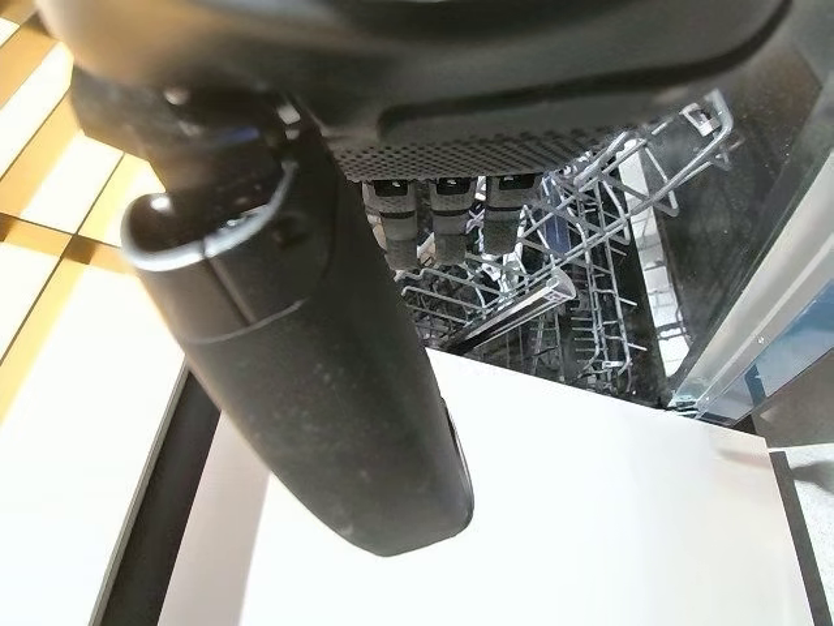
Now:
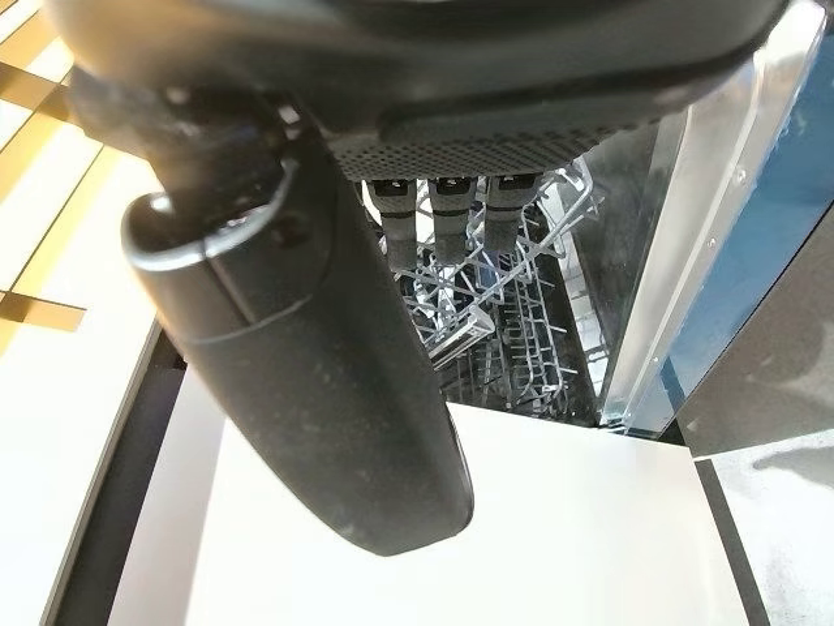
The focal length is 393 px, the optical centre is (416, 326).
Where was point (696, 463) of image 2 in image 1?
[770, 455]
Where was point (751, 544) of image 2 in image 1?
[820, 544]
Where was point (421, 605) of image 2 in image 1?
[478, 580]
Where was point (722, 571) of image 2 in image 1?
[786, 570]
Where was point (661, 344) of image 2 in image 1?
[779, 323]
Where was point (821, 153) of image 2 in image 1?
out of view
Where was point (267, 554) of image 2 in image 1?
hidden
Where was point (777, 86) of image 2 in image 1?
out of view
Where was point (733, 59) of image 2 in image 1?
on the gripper
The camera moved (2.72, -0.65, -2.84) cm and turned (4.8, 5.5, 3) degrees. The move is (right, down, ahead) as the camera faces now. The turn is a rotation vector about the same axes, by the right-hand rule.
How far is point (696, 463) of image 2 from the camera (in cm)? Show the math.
Match in image 1: (770, 455)
Lens distortion: small
Corrected for the turn = (770, 455) rotated by (-4.8, -5.5, -3) degrees = (722, 464)
Disparity in x = 722 − 696 = 26 px
Pixels from centre = 722 − 416 = 306 px
Depth = (focal length × move right − pixels from centre × move ahead) ÷ disparity = (393 × 2.72 − 306 × (-2.84)) ÷ 26 = (1068.96 − (-869.04)) ÷ 26 = 1938 ÷ 26 = 74.5 cm
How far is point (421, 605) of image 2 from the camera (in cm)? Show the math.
Match in image 1: (478, 580)
Lens distortion: small
Corrected for the turn = (478, 580) rotated by (-4.8, -5.5, -3) degrees = (457, 623)
Disparity in x = 457 − 421 = 36 px
Pixels from centre = 457 − 416 = 41 px
Depth = (focal length × move right − pixels from centre × move ahead) ÷ disparity = (393 × 2.72 − 41 × (-2.84)) ÷ 36 = (1068.96 − (-116.44)) ÷ 36 = 1185.4 ÷ 36 = 32.9 cm
